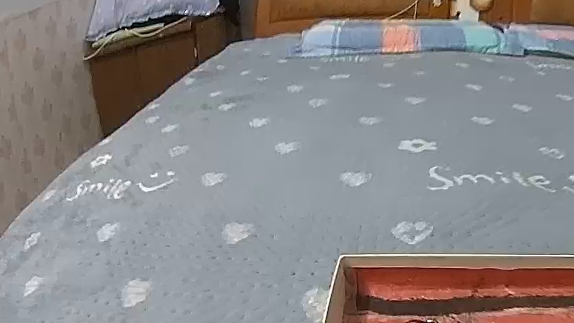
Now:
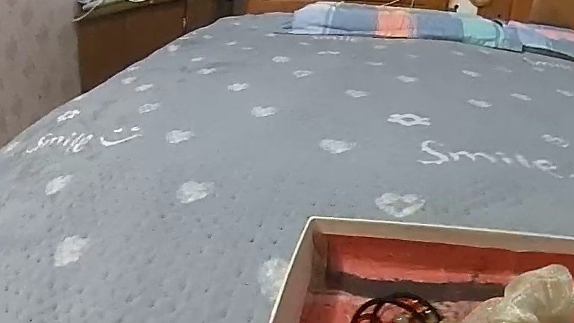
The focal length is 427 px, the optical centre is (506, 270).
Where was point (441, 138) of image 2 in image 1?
[447, 162]
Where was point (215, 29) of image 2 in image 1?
[227, 57]
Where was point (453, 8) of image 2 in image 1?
[455, 16]
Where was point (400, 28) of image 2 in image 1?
[405, 43]
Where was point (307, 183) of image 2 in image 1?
[334, 218]
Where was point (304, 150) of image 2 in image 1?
[327, 185]
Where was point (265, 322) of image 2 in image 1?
out of view
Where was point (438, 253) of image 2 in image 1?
[443, 276]
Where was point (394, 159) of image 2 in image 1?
[406, 189]
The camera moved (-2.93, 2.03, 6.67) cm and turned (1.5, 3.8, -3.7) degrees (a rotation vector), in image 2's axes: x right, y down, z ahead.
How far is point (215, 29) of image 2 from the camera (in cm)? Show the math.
Same point in image 1: (227, 57)
Lens distortion: too large to triangulate
Depth by eye ≈ 90.3 cm
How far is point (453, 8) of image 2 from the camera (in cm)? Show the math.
Same point in image 1: (455, 16)
Lens distortion: too large to triangulate
Depth by eye ≈ 135.0 cm
